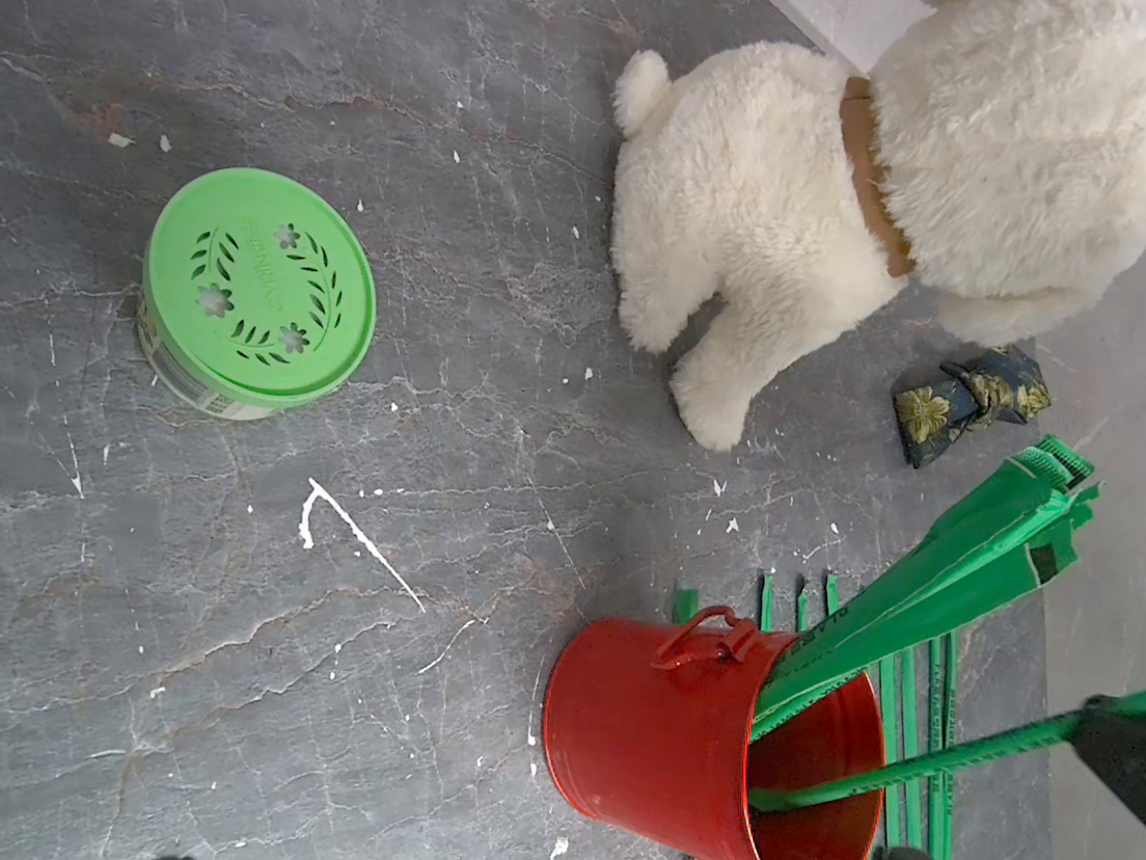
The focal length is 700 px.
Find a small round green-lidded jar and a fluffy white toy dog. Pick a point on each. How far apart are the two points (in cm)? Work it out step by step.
Small round green-lidded jar: at (257, 271), depth: about 21.3 cm
Fluffy white toy dog: at (998, 177), depth: about 26.6 cm
Offset in the image plane: about 26.5 cm
Depth offset = 26.6 - 21.3 = 5.3 cm
Distance = sqrt(offset in the image plane^2 + depth offset^2) = sqrt(26.5^2 + 5.3^2) = 27.0 cm
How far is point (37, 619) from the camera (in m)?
0.214
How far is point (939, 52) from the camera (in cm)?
27.1
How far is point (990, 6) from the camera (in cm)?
26.1
